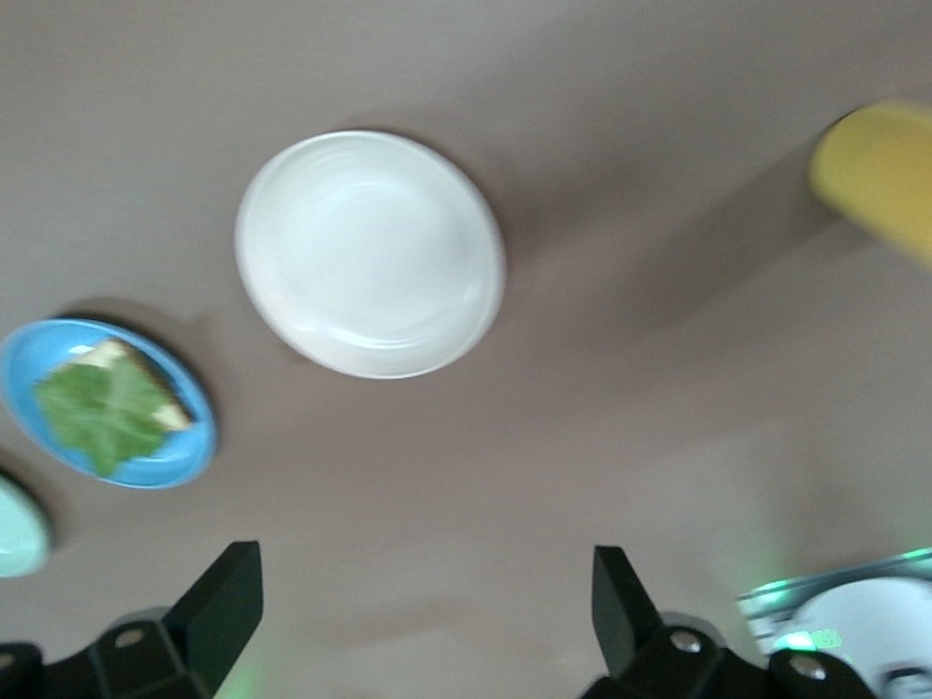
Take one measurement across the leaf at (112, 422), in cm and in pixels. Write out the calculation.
Real span ≈ 10.3 cm
Edge pixels: (82, 364), (130, 457)
Span in the image = √((130 - 82)² + (457 - 364)²) = 105 px
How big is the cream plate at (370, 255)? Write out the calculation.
Real span ≈ 20.5 cm
Edge pixels: (238, 254), (503, 254)
Span in the image = 503 - 238 = 265 px
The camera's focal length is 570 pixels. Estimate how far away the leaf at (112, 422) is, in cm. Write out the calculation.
Depth = focal length × real span / span in the image = 570 × 10.3 / 105 = 55.9 cm
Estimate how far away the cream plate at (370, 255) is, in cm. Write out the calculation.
Depth = focal length × real span / span in the image = 570 × 20.5 / 265 = 44.1 cm
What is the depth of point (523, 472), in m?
0.55
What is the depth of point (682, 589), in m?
0.62
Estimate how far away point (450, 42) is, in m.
0.36
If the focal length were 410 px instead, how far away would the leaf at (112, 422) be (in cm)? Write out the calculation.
Depth = focal length × real span / span in the image = 410 × 10.3 / 105 = 40.2 cm
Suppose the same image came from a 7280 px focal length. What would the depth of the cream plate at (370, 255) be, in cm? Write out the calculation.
Depth = focal length × real span / span in the image = 7280 × 20.5 / 265 = 563.2 cm
